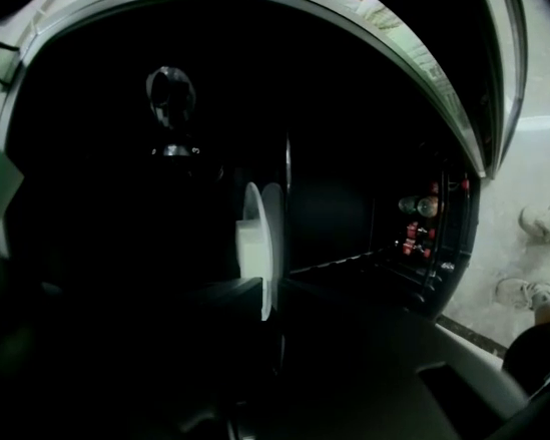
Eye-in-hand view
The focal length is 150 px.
300 millimetres — is point (359, 198) closer than that to the camera? Answer: nope
From this vantage point, how far off is point (322, 199)? Answer: 382 millimetres
Point (322, 199) is how far from point (362, 203)? Answer: 148 millimetres
what's the real distance point (365, 207) to point (306, 204) Answer: 209 millimetres
How far is point (365, 207) from me, looking through this camera? Answer: 429 millimetres
Report the depth value at point (362, 203). Answer: 422 millimetres
If I'm looking through this camera, how far away is point (306, 204)? Answer: 374 millimetres
